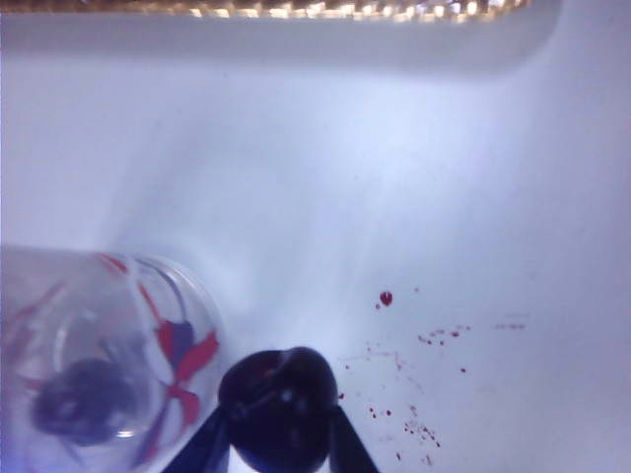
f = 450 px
Checking the surface at x=219, y=113 against the surface at x=262, y=399, the one with less depth is the surface at x=262, y=399.
The 3D distance between the surface at x=589, y=127 and the cherry @ x=281, y=403 comes to 12.2 cm.
The camera is separated from the cherry @ x=281, y=403 by 9.6 cm.
Out of the surface at x=222, y=234 and the surface at x=589, y=127, the one further from the camera is the surface at x=222, y=234.
